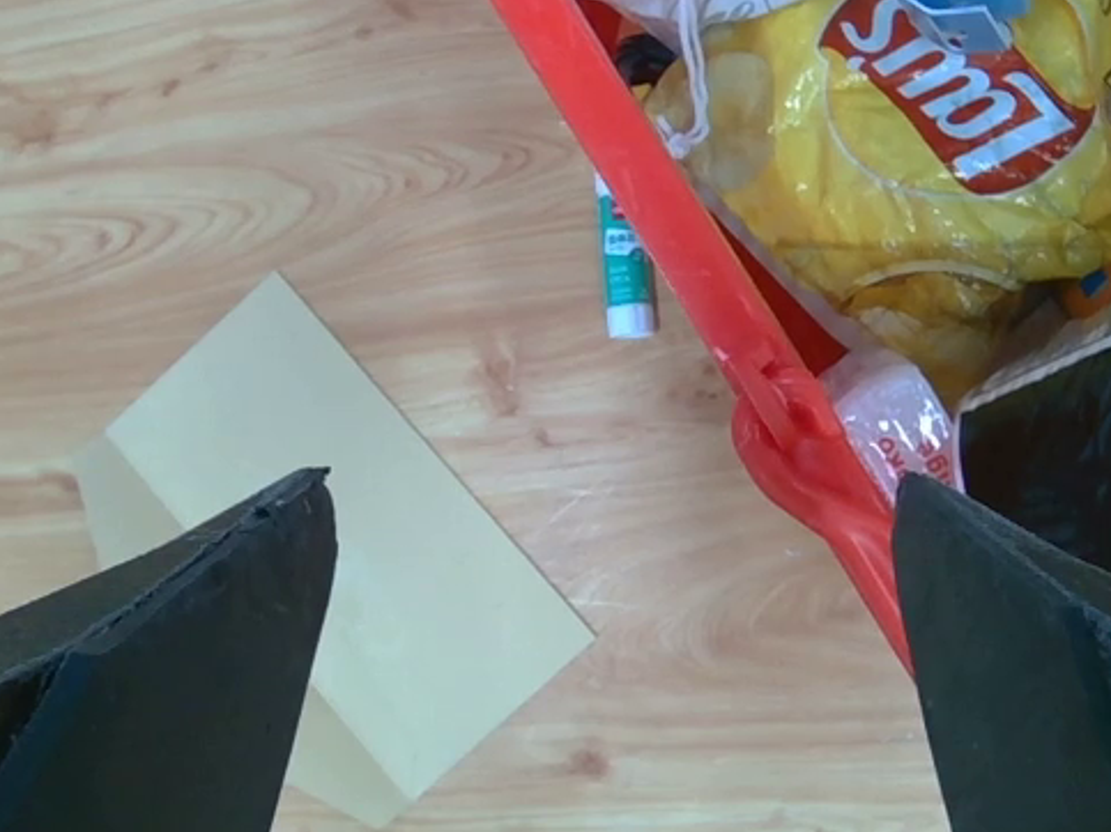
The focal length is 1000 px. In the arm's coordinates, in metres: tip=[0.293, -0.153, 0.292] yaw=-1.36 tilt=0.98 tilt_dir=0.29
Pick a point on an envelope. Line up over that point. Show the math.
Envelope: pixel (362, 527)
Spot straight below the gripper: (686, 470)
Gap right in the image ≈ -0.145 m
Gap up in the image ≈ -0.027 m
Image right, in the arm's axes = (cos(yaw), sin(yaw)) = (cos(-1.36), sin(-1.36)) = (0.209, -0.978)
Image up, in the arm's axes = (-sin(yaw), cos(yaw)) = (0.978, 0.209)
Move = gap right × image right + gap up × image up = -0.145 × (0.209, -0.978) + (-0.027) × (0.978, 0.209) = (-0.057, 0.136) m
Target = tip + move = (0.293, -0.153) + (-0.057, 0.136) = (0.236, -0.017) m
Distance to move = √((-0.057)² + 0.136²) = 0.147 m
Lined up before moving (within 0.02 m)? 0.147 ≥ 0.02, so no
